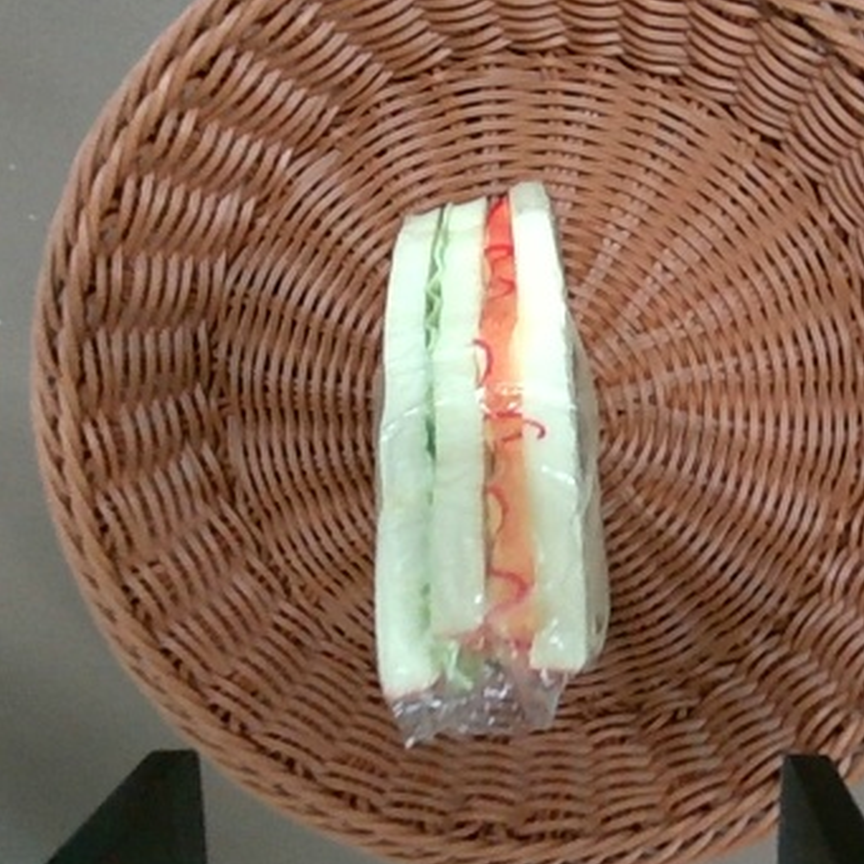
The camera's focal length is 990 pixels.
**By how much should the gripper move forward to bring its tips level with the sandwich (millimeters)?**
79mm.

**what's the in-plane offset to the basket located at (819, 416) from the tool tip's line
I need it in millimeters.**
Translate 93mm to the right and 38mm up.

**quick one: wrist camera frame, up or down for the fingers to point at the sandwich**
In the picture, up.

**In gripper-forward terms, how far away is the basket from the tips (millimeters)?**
Looks like 161mm.

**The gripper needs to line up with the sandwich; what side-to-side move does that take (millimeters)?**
Should be 7mm to the left.

